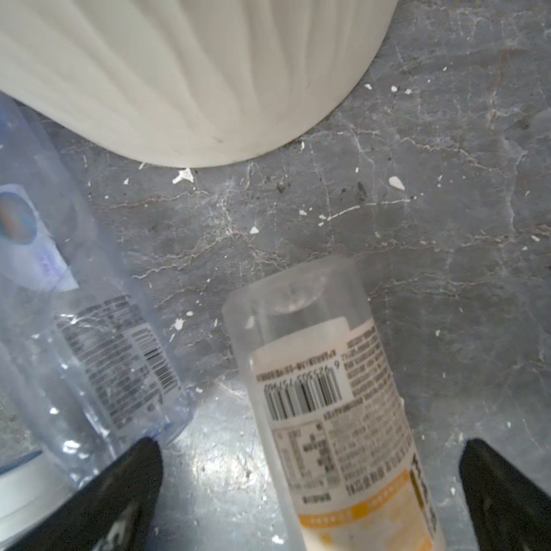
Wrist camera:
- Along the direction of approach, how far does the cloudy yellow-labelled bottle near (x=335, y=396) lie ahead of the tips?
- About 1.1 cm.
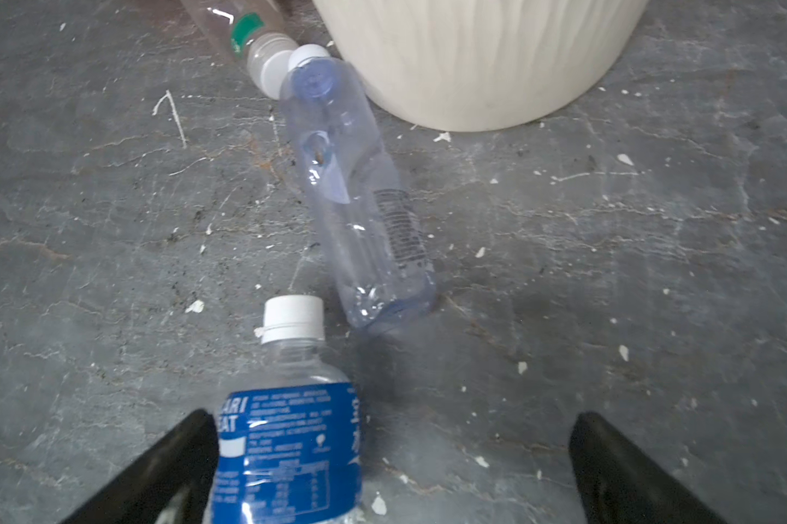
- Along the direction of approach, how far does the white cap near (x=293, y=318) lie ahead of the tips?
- About 7.9 cm.
